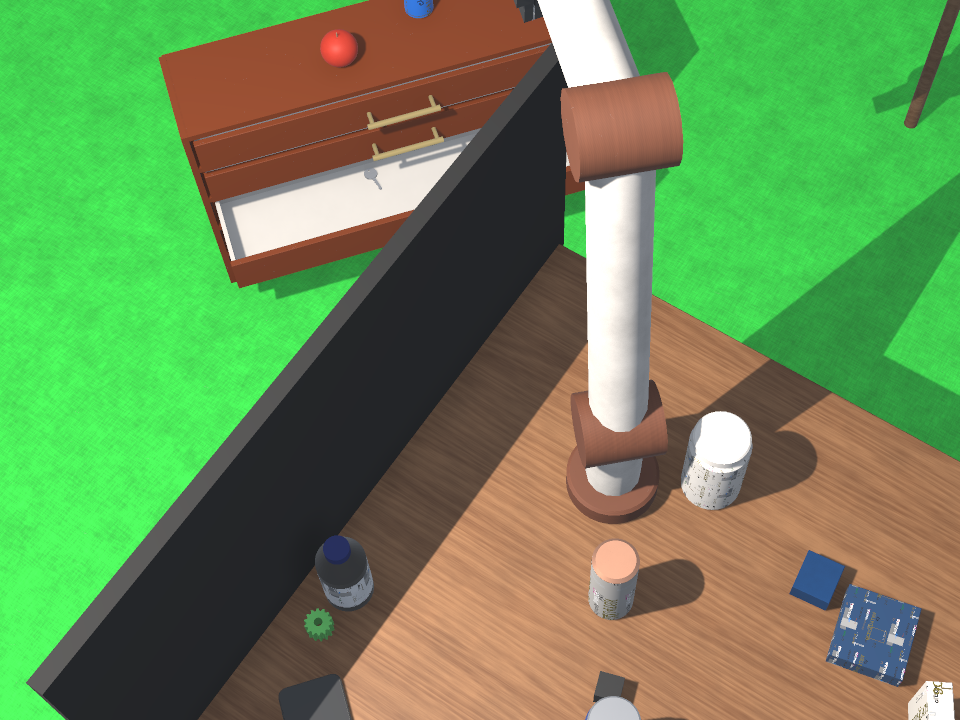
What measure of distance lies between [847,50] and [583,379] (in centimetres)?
169.5

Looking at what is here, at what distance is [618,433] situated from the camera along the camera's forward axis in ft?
5.37

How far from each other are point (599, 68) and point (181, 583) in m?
0.64

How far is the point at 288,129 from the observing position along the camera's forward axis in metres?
2.66

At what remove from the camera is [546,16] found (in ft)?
4.68

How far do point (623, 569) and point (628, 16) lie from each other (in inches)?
78.44

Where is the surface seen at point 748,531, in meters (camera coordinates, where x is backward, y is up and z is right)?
(-1.790, -0.207, 0.324)

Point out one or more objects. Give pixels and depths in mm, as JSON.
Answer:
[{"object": "gear", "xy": [317, 620], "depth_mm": 1741}, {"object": "box", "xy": [874, 635], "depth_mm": 1695}]

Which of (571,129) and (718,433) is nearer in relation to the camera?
(571,129)

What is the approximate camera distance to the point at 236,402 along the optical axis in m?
2.92

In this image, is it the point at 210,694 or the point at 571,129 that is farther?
the point at 210,694

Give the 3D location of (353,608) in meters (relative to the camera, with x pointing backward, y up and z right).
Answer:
(-1.752, -0.294, -0.149)

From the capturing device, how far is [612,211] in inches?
54.10

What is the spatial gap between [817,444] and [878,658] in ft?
0.93

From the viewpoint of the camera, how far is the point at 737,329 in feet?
9.70

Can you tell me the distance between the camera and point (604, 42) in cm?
135.8

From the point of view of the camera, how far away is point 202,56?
2.70m
